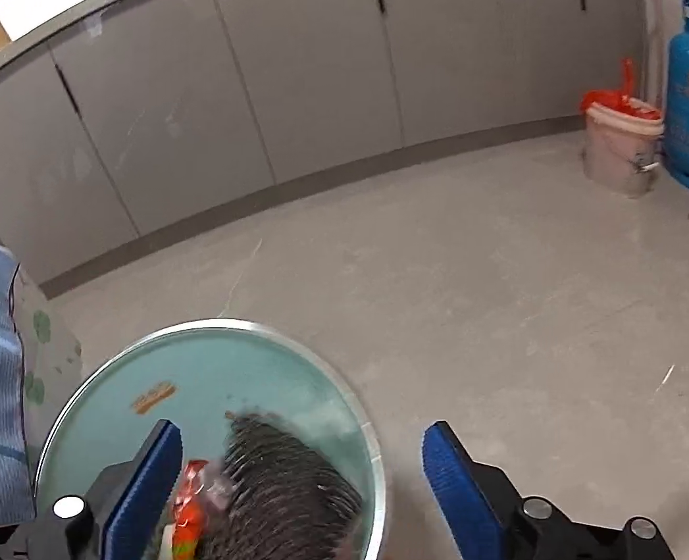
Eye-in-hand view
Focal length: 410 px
The 3D distance between the surface at (608, 206) and the surface at (287, 118) comes to 36 inches.
The 3D distance between the surface at (124, 219) and the surface at (327, 223) comes to 23 inches.
The 3D distance between the surface at (376, 471) and the surface at (227, 172) comes to 41 inches.
The image puts the surface at (452, 354) at a depth of 28 inches.
In camera coordinates, the surface at (287, 118) has a depth of 41 inches.
The surface at (124, 219) has a depth from the camera of 41 inches.
The surface at (376, 471) and the surface at (227, 172) differ in depth, and the closer of them is the surface at (376, 471).
